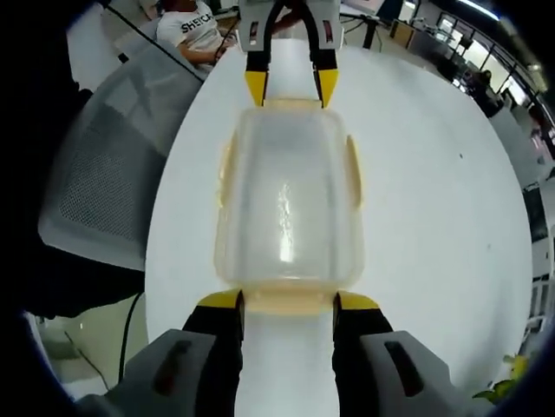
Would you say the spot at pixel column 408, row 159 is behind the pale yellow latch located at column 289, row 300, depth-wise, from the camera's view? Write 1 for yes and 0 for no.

1

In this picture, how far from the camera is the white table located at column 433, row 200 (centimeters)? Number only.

21.6

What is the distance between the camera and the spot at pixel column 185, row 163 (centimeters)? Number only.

24.0

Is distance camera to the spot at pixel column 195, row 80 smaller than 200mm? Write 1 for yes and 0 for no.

0

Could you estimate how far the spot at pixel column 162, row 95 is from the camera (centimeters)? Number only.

24.6

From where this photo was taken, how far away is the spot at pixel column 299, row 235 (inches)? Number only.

7.0

